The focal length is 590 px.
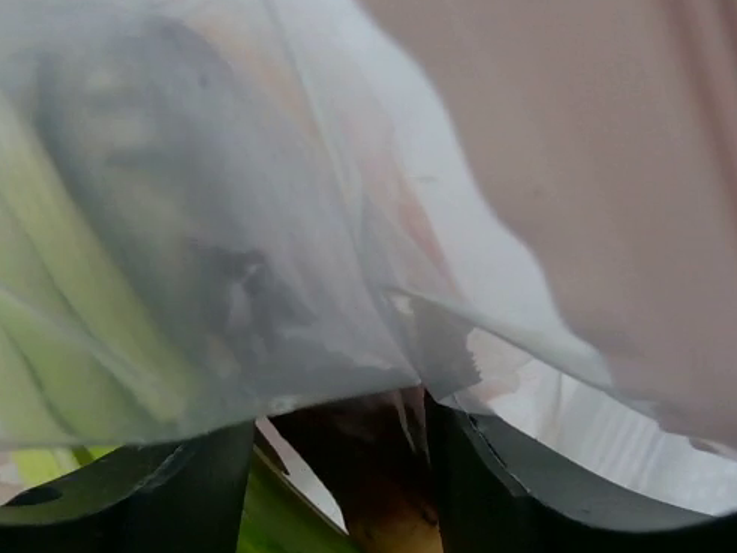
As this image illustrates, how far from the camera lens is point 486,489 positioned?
0.089 metres

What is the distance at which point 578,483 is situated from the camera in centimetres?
8.2

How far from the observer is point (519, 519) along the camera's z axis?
7.2 cm

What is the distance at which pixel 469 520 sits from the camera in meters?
0.099

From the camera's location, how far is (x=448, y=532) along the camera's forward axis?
11.6 cm

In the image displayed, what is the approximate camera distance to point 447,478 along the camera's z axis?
0.119 metres

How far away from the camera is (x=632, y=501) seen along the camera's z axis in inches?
2.93

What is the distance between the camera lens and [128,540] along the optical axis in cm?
6.2
